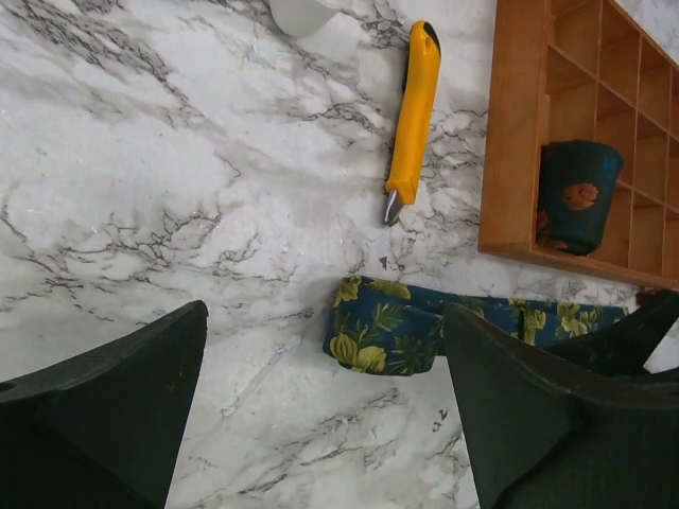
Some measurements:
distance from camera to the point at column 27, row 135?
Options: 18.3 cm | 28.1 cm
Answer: 18.3 cm
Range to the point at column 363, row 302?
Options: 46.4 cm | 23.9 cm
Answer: 23.9 cm
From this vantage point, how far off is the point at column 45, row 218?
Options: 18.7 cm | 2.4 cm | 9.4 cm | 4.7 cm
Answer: 18.7 cm
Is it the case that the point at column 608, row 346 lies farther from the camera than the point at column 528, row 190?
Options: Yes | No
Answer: No
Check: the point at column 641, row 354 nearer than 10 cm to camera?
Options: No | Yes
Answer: No
